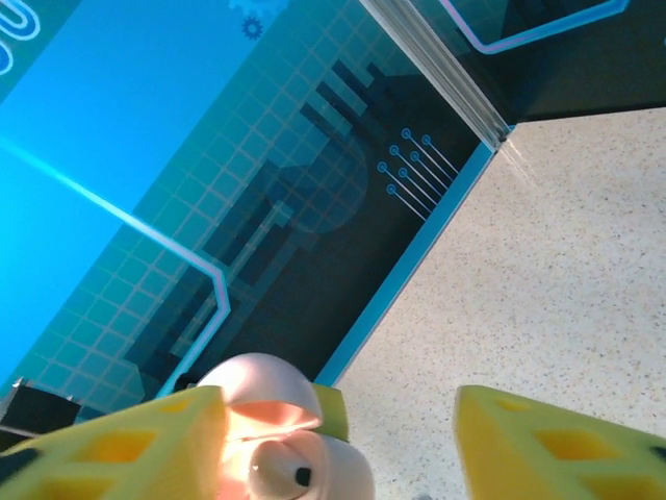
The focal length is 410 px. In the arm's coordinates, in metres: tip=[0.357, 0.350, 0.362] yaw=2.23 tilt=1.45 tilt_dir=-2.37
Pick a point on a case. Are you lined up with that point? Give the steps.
Case: pixel (343, 479)
Spot straight below the gripper: (340, 405)
Error right in the picture ≈ -0.008 m
Error up in the picture ≈ -0.012 m
Picture right, in the arm's axes = (cos(yaw), sin(yaw)) = (cos(2.23), sin(2.23)) = (-0.612, 0.790)
Picture up, in the arm's axes = (-sin(yaw), cos(yaw)) = (-0.790, -0.612)
Move = error right × picture right + error up × picture up = -0.008 × (-0.612, 0.790) + (-0.012) × (-0.790, -0.612) = (0.014, 0.001) m
Target = tip + move = (0.357, 0.350) + (0.014, 0.001) = (0.371, 0.351) m
Length of the move = √(0.014² + 0.001²) = 0.014 m
Lined up (within 0.02 m)? 0.014 < 0.02, so yes
